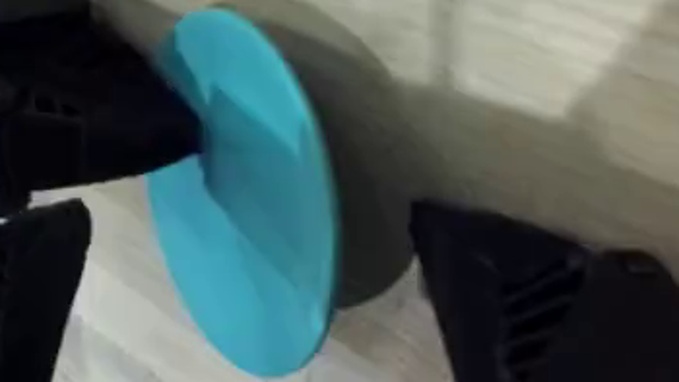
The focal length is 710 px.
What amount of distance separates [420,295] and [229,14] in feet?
0.341

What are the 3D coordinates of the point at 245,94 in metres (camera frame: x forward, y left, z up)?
(0.204, 0.027, 0.028)

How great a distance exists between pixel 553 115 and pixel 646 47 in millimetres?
26

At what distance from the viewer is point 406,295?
0.756 feet

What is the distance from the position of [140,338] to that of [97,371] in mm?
60

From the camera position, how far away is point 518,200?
0.195 metres

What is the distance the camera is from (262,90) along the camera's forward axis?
0.196m

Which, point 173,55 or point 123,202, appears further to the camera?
point 123,202

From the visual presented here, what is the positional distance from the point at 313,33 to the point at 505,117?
0.195ft

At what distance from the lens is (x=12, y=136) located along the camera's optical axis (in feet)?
0.609

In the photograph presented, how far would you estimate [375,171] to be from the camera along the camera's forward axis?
215mm

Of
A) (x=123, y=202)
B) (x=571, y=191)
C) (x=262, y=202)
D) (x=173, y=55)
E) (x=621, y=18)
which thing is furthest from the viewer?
(x=123, y=202)

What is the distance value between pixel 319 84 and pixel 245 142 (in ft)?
0.093

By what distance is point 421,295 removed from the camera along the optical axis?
227 millimetres

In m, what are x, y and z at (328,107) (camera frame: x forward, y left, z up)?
(0.214, 0.003, 0.025)

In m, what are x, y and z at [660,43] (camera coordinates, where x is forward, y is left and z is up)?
(0.161, -0.068, 0.032)

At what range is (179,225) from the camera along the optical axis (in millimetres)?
258

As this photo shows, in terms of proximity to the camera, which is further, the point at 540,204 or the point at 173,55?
the point at 173,55

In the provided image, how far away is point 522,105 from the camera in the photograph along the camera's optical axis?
7.20 inches

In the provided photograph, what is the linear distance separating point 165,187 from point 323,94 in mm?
80

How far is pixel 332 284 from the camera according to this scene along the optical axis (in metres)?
0.183

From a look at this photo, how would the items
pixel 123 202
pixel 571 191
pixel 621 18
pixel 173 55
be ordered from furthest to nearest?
pixel 123 202
pixel 173 55
pixel 571 191
pixel 621 18

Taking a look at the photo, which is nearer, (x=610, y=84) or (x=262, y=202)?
(x=610, y=84)
